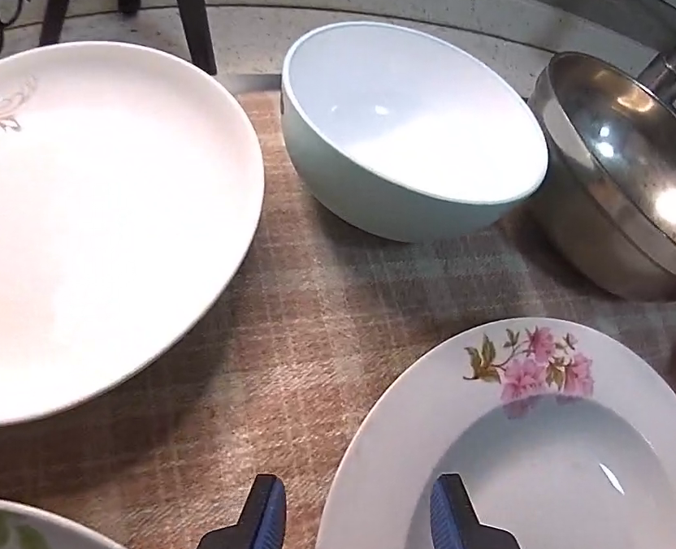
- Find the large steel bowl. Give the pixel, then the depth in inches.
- (644, 176), 9.9 inches
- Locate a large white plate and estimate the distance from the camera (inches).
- (43, 225), 7.1 inches
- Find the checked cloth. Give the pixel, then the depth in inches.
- (222, 387), 6.6 inches
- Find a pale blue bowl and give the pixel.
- (409, 136)
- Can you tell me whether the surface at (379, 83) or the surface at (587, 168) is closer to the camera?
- The surface at (587, 168)
